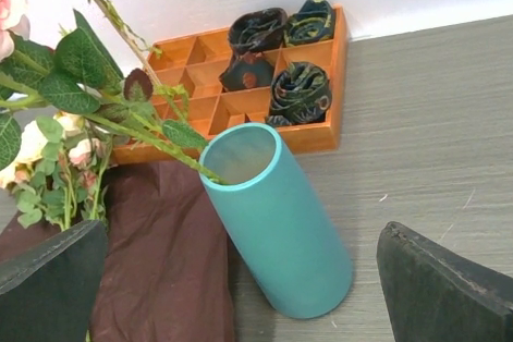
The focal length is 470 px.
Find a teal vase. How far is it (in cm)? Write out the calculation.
Pixel: (280, 228)
Edge pixels: (234, 244), (318, 198)
Size in the image = √((318 − 234)² + (244 − 198)²) = 96 px
True size ≈ 8.1 cm
Distance = focal length × true size ÷ size in the image = 470 × 8.1 ÷ 96 = 39.7 cm
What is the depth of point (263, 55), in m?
0.71
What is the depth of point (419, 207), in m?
0.53
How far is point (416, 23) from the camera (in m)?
0.72
